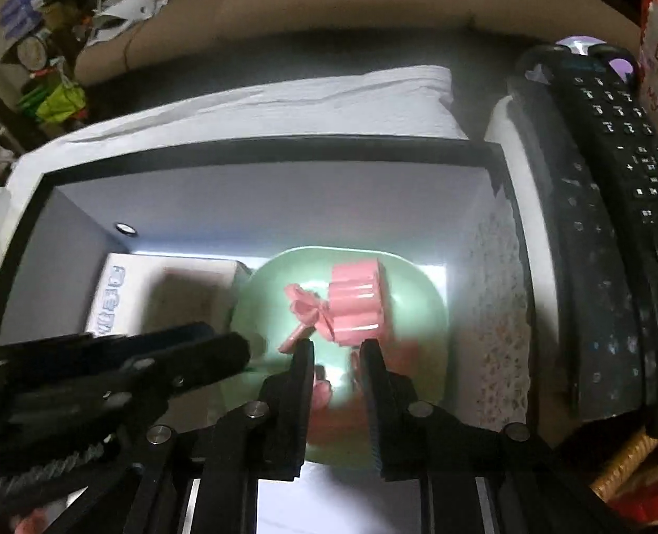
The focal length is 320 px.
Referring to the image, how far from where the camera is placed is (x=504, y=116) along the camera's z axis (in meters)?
0.151

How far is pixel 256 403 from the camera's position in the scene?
81 millimetres

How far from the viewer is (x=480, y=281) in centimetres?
13.7

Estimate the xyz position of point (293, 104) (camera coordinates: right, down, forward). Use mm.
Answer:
(-37, -166, 299)

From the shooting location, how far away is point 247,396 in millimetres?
179

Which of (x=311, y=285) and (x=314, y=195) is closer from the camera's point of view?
(x=314, y=195)

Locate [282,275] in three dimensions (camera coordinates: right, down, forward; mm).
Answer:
(-30, 5, 208)

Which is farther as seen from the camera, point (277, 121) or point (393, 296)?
point (277, 121)

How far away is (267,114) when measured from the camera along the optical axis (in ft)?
0.991

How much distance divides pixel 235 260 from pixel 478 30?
0.769 meters

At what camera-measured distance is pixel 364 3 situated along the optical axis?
541 millimetres

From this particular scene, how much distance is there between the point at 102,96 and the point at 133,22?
0.888 ft

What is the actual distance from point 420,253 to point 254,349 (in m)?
0.119

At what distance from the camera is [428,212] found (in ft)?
0.517

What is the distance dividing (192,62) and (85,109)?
0.674m

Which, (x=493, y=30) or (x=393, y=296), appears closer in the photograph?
(x=393, y=296)

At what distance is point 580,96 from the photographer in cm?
10.3

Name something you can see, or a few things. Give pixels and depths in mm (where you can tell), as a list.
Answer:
- black remote control (646,227)
- pink flower mould (357,303): 167 mm
- table (289,103): 301 mm
